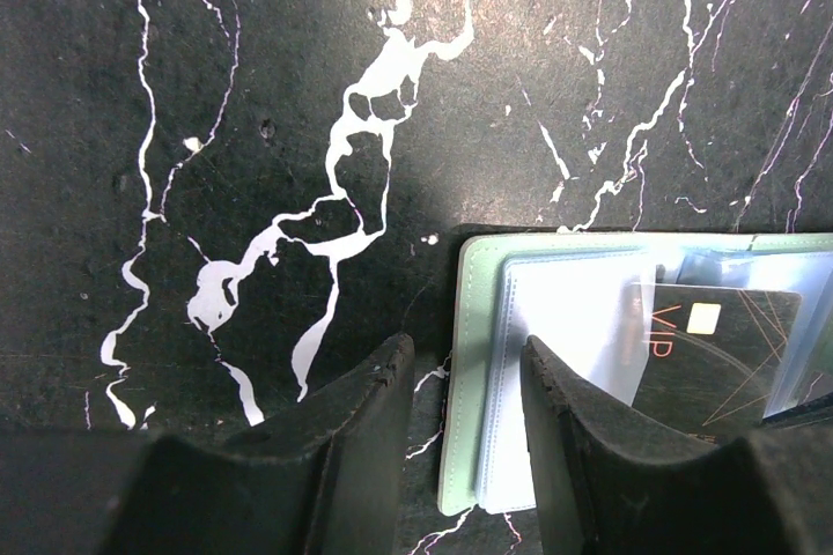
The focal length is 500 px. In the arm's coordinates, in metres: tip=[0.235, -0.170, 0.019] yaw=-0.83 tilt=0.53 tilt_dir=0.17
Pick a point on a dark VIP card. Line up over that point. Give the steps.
Dark VIP card: pixel (721, 326)
Spot straight below the gripper: (461, 337)
Offset right in the picture ~ 0.081 m
Offset up in the picture ~ -0.001 m
Picture right, in the arm's axes = (cos(yaw), sin(yaw)) = (cos(-0.83), sin(-0.83)) = (0.675, -0.738)
Picture up, in the arm's axes = (-sin(yaw), cos(yaw)) = (0.738, 0.675)
Move = offset right * picture right + offset up * picture up = 0.081 * (0.675, -0.738) + (-0.001) * (0.738, 0.675) = (0.054, -0.060) m
New position = tip + move = (0.235, -0.170) + (0.054, -0.060) = (0.289, -0.230) m
Distance to move = sqrt(0.054**2 + (-0.060)**2) = 0.081 m
Lined up to begin with (within 0.02 m)? 0.081 >= 0.02, so no
